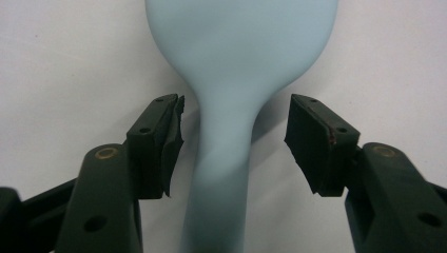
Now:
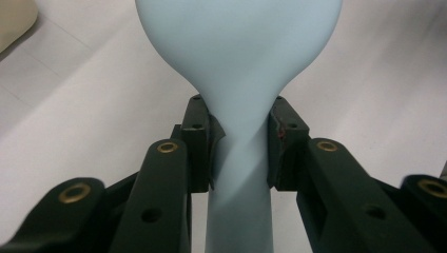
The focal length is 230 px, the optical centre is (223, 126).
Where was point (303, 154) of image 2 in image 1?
on the gripper
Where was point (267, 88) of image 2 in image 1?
moved
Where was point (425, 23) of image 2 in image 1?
out of view
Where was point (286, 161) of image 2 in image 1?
on the gripper
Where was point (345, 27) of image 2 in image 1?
out of view
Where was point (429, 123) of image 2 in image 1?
out of view
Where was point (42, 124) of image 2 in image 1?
out of view
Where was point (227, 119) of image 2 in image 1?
moved
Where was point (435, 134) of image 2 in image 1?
out of view
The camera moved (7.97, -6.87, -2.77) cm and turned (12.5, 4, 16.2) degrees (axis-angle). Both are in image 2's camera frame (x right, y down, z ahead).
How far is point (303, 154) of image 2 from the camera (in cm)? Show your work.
Match in image 1: it moves with the camera, so can't triangulate
Estimated depth ~ 7.2 cm
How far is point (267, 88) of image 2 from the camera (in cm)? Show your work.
Match in image 1: it moved, so can't triangulate
Estimated depth ~ 7.8 cm
